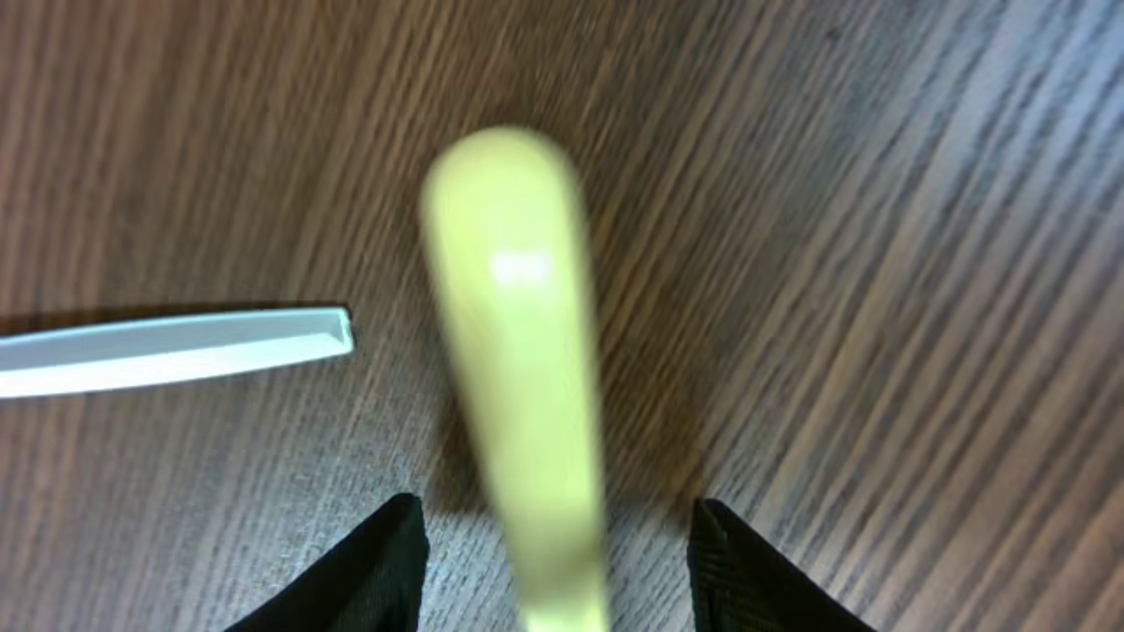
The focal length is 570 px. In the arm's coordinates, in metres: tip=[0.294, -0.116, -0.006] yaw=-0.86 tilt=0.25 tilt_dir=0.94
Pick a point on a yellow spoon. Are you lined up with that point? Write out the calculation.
Yellow spoon: at (501, 195)
Where the gripper would land: (555, 522)
Gap right in the image ~ -0.007 m
Gap up in the image ~ 0.053 m
Image right, in the arm's axes = (cos(yaw), sin(yaw)) = (cos(-0.86), sin(-0.86)) = (0.652, -0.758)
Image up, in the arm's axes = (-sin(yaw), cos(yaw)) = (0.758, 0.652)
Move = gap right * image right + gap up * image up = -0.007 * (0.652, -0.758) + 0.053 * (0.758, 0.652) = (0.036, 0.040) m
Goal = tip + move = (0.294, -0.116) + (0.036, 0.040) = (0.330, -0.076) m
Length of the move = sqrt(0.036**2 + 0.040**2) = 0.054 m
Lined up (within 0.02 m)? 0.054 >= 0.02, so no
